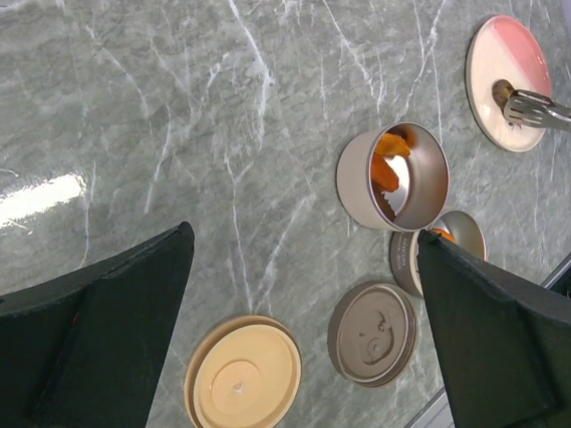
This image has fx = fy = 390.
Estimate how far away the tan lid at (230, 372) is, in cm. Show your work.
True size ≈ 11.0 cm
Edge pixels: (188, 372), (300, 372)
Size in the image = 300 − 188 = 112 px
Distance = focal length × true size ÷ size in the image = 390 × 11.0 ÷ 112 = 38.3 cm
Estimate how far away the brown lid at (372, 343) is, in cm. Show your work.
True size ≈ 11.9 cm
Edge pixels: (372, 282), (372, 386)
Size in the image = 386 − 282 = 104 px
Distance = focal length × true size ÷ size in the image = 390 × 11.9 ÷ 104 = 44.6 cm
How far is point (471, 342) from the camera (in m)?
0.10
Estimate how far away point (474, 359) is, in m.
0.09
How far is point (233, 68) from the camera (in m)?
0.38
